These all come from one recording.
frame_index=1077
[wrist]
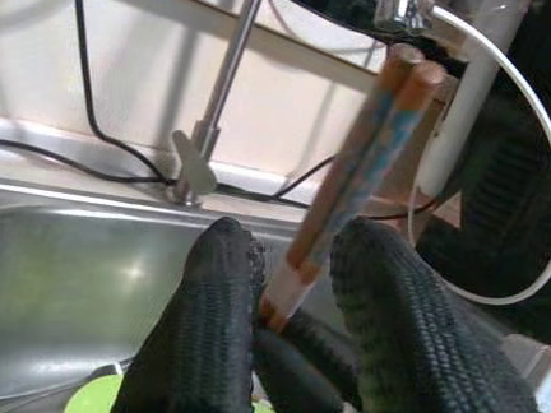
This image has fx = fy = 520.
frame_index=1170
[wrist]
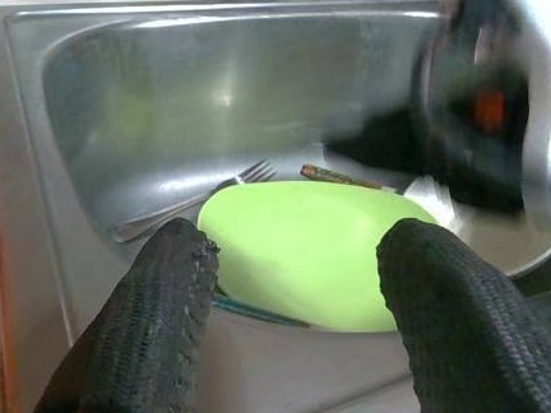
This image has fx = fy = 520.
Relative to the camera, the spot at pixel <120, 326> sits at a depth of 2.7 in.
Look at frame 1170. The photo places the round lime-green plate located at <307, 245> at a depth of 18.1 in.
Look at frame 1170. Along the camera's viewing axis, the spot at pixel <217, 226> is 18.3 in out.
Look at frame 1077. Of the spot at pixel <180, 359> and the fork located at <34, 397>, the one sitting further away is the fork located at <34, 397>.
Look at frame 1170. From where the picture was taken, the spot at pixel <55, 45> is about 14.1 in away.
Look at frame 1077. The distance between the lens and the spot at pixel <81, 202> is 18.0 in.
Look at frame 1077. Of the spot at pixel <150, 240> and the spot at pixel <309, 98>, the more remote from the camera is the spot at pixel <309, 98>.
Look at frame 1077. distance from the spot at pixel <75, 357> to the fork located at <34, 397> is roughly 2.1 in
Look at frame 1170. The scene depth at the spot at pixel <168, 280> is 3.1 in.
